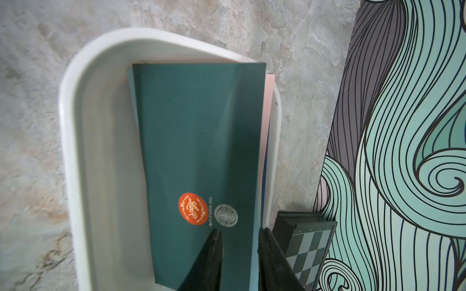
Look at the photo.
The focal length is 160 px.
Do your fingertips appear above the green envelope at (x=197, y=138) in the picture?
no

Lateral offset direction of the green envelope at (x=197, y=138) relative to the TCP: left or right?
left

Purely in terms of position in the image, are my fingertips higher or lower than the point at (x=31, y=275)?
higher

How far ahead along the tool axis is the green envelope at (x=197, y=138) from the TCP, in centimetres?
5.1

